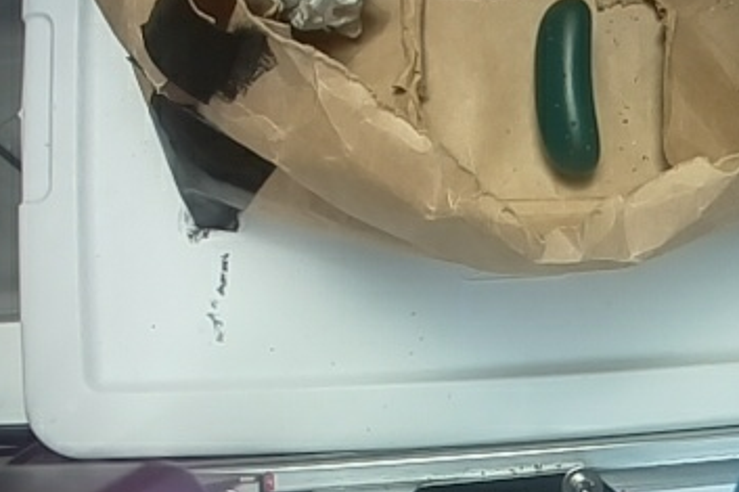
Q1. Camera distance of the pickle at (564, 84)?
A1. It's roughly 26.9 centimetres from the lens.

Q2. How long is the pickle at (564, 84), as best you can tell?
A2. I'd put the pickle at (564, 84) at 7.2 centimetres.

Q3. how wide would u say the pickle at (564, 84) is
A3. It's about 2.4 centimetres across.

